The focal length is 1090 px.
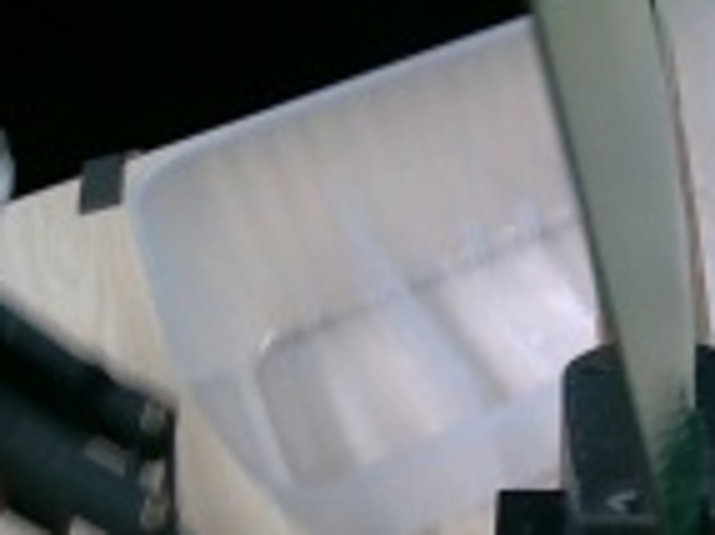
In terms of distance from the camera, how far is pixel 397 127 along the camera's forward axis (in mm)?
426

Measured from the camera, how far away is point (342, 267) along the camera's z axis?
0.452m

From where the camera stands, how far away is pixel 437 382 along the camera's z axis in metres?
0.419

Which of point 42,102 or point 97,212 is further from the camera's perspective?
point 42,102

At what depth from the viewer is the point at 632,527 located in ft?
0.239

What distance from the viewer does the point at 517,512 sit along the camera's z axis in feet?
0.298

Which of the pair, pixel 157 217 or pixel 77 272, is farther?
pixel 77 272

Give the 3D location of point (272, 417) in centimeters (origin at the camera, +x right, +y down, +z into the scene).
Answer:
(-3.1, 5.8, 42.7)

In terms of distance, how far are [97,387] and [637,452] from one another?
0.606 ft

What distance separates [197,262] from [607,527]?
0.356 m

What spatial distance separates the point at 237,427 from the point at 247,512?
3.2cm

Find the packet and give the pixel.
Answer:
[622, 172]

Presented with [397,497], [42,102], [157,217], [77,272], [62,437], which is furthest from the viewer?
[42,102]

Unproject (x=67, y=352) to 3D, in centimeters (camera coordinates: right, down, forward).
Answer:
(-6.2, 1.9, 25.2)

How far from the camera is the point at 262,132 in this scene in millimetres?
412

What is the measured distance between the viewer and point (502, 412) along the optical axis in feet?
1.099

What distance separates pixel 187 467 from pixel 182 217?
94 mm

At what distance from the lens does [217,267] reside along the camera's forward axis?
42.9 centimetres
